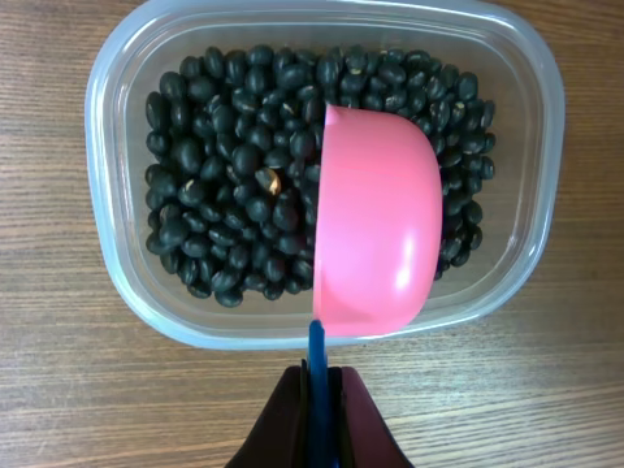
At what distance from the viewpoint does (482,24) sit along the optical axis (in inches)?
5.33

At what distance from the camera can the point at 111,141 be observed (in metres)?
0.126

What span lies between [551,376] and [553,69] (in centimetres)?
21.9

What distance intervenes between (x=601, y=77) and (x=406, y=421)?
233mm

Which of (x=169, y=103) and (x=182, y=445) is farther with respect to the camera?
(x=182, y=445)

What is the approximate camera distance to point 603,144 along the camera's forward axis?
0.241m

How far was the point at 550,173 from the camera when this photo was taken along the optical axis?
155 mm

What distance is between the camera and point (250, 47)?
14.9 centimetres

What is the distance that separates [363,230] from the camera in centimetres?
11.2

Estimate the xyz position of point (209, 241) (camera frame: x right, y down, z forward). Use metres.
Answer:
(-0.036, 0.003, 0.151)

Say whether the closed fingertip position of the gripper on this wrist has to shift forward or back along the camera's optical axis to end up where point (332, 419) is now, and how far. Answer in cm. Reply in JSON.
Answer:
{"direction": "back", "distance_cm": 1.7}

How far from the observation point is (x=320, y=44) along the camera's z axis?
0.152m

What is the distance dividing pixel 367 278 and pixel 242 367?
143 millimetres

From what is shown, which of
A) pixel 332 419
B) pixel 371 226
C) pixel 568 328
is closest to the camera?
pixel 332 419

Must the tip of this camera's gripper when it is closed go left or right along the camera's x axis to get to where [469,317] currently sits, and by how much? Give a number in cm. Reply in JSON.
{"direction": "right", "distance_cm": 6.0}

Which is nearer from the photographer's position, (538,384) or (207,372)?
(207,372)

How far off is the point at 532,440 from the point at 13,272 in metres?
0.332

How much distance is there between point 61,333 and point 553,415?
31.1cm

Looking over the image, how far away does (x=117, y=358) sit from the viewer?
0.217 metres

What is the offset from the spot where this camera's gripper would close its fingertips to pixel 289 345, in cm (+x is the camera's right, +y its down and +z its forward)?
(-1.0, 0.5, 5.4)

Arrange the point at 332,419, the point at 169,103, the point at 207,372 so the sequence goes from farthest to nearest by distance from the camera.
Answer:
the point at 207,372
the point at 169,103
the point at 332,419

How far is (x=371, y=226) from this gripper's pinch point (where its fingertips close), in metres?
0.043

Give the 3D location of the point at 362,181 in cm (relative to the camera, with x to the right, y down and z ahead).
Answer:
(1.4, -1.4, 11.4)

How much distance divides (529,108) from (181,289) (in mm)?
144

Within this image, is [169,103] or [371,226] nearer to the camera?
[371,226]

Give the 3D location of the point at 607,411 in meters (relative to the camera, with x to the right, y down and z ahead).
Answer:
(0.214, 0.129, 0.298)

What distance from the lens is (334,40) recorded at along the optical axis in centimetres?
15.1
